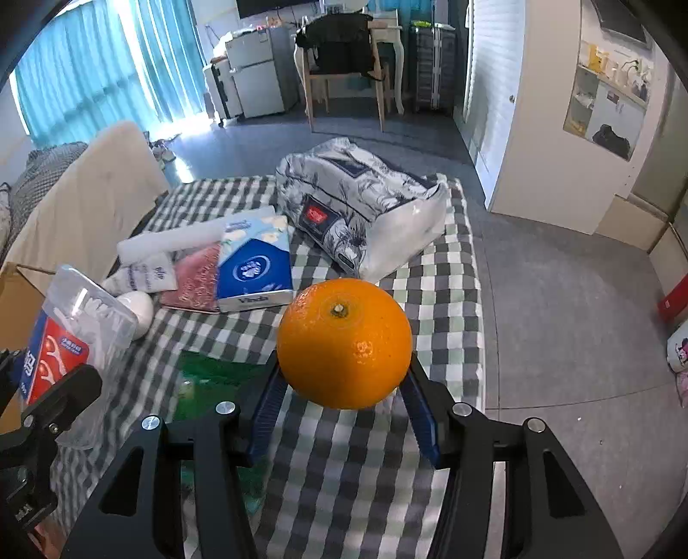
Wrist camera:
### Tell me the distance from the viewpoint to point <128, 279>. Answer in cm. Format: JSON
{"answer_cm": 18.1}

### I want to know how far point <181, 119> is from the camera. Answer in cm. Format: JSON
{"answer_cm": 223.4}

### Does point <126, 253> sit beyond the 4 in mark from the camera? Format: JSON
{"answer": true}

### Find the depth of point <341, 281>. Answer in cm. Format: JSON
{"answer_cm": 10.4}

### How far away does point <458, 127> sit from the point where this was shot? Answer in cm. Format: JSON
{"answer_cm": 140.4}

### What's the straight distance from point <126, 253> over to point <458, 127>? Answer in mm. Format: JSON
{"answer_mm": 1872}

